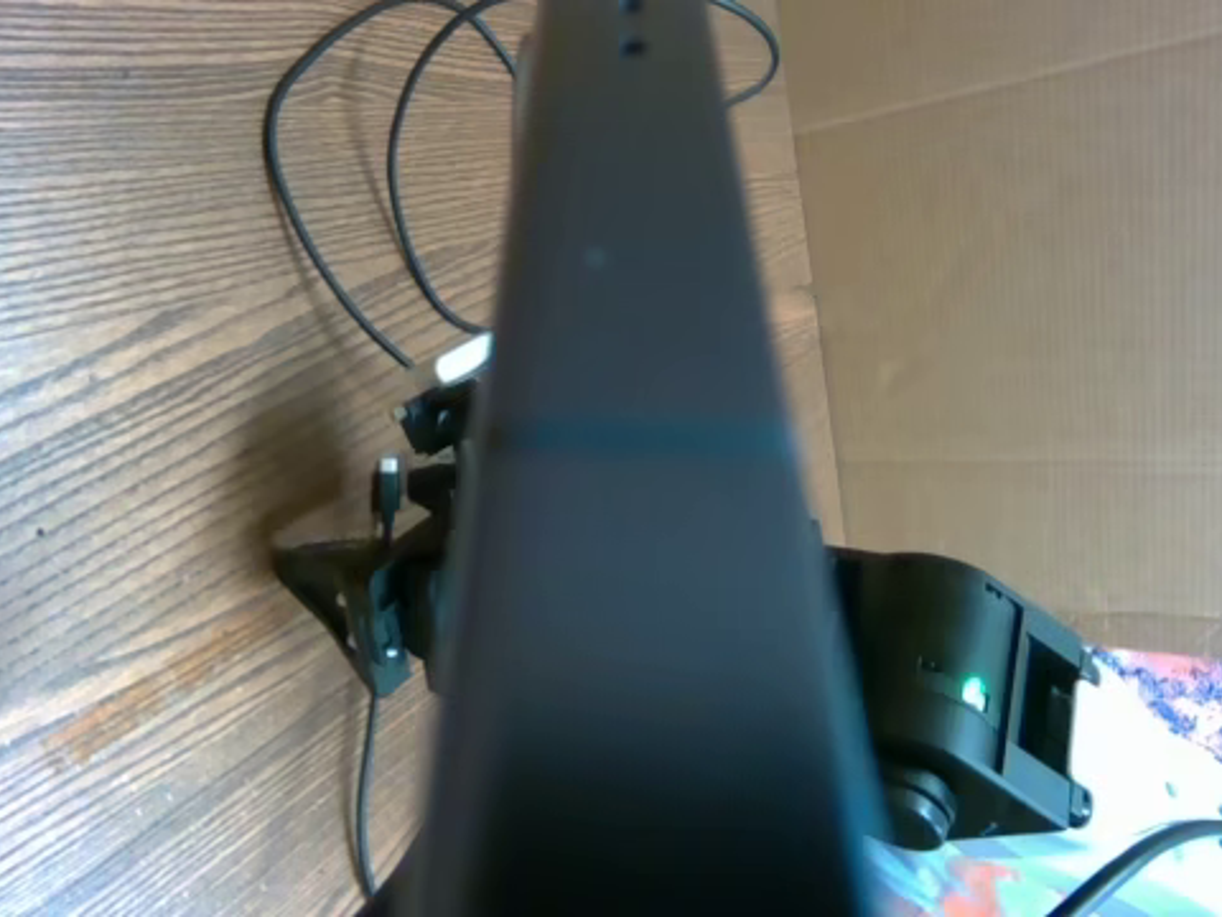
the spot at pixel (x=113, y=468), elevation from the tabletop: 0cm
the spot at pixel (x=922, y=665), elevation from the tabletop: 26cm
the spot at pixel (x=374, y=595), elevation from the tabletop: 9cm
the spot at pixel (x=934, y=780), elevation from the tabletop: 27cm
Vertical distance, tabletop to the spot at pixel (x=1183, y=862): 33cm
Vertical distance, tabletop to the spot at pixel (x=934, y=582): 26cm
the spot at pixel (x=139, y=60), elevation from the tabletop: 0cm
